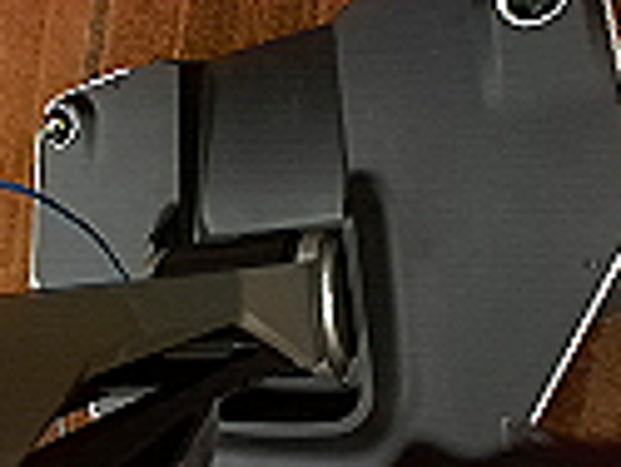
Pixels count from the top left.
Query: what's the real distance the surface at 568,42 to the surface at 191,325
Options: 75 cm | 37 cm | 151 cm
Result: 37 cm
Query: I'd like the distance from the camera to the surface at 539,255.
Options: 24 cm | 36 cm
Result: 36 cm
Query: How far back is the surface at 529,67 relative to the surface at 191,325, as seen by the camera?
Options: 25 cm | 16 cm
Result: 16 cm
